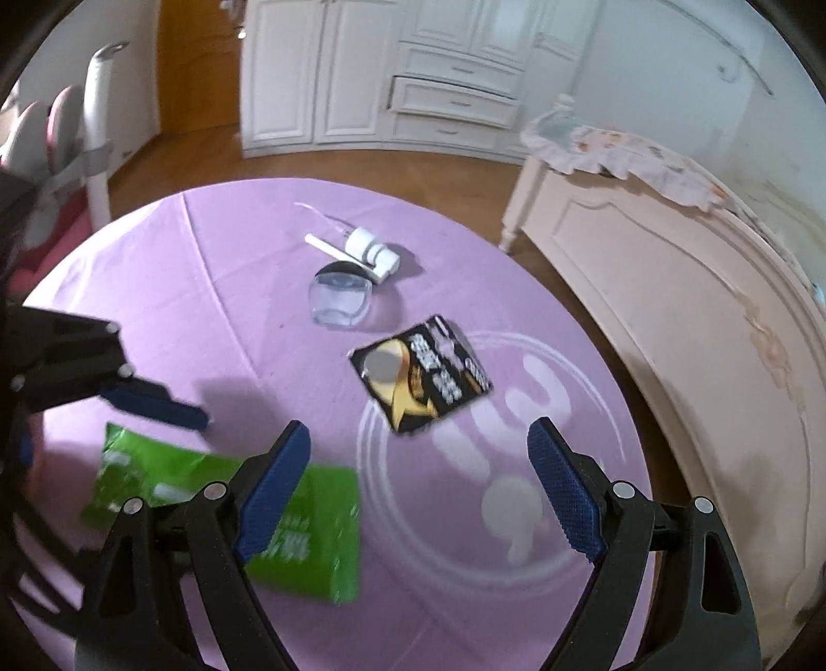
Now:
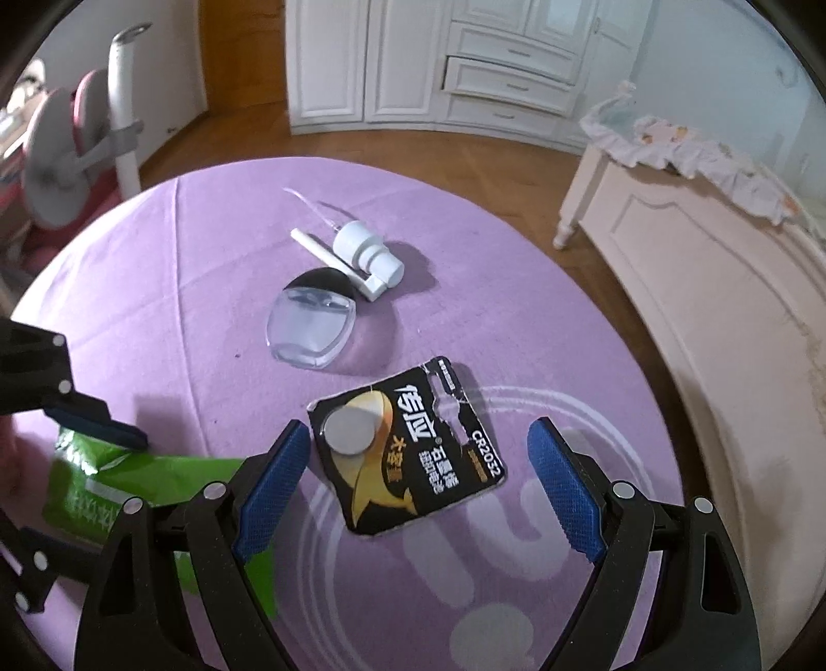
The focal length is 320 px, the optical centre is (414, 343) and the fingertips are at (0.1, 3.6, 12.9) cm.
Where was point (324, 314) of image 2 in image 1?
[347, 292]
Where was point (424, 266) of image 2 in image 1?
[412, 259]
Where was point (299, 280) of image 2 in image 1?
[326, 268]
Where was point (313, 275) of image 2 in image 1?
[335, 265]
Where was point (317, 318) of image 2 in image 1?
[343, 296]
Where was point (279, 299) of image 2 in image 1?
[312, 283]
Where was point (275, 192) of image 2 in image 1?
[284, 206]
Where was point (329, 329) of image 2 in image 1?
[353, 302]
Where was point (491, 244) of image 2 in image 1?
[457, 242]
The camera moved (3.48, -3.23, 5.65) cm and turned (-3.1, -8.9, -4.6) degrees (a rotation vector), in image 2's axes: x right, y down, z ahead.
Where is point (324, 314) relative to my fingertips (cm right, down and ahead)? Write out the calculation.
Same point in image 1: (347, 292)
Lens distortion: small
Corrected for the turn = (347, 292) rotated by (3.1, 8.9, 4.6) degrees = (402, 272)
Disparity in x = 402 − 324 = 78 px
Pixels from centre = 402 − 414 = -12 px
Depth = (focal length × move right − pixels from centre × move ahead) / disparity = (320 × 3.48 − (-12) × 5.65) / 78 = (1113.6 − (-67.8)) / 78 = 1181.4 / 78 = 15.1 cm
Right of the camera ≈ -4.4 cm
Down from the camera ≈ -1.4 cm
From the fingertips = (right, down, depth) − fingertips = (-4.4, -1.4, 15.1) − (0.1, 3.6, 12.9) = (-4.5, -5.0, 2.2) cm
Between the fingers? no
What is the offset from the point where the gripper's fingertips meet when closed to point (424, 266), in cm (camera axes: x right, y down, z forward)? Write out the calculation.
Same point in image 1: (412, 259)
Lens distortion: small
Corrected for the turn = (412, 259) rotated by (3.1, 8.9, 4.6) degrees = (470, 241)
Disparity in x = 470 − 424 = 46 px
Pixels from centre = 470 − 414 = 56 px
Depth = (focal length × move right − pixels from centre × move ahead) / disparity = (320 × 3.48 − 56 × 5.65) / 46 = (1113.6 − 316.4) / 46 = 797.2 / 46 = 17.3 cm
Right of the camera = (x − centre x) × depth / focal length = (424 − 414) × 17.3 / 320 = 0.5 cm
Down from the camera = (y − centre y) × depth / focal length = (266 − 343) × 17.3 / 320 = -4.2 cm
From the fingertips = (right, down, depth) − fingertips = (0.5, -4.2, 17.3) − (0.1, 3.6, 12.9) = (0.4, -7.8, 4.4) cm
Between the fingers? no
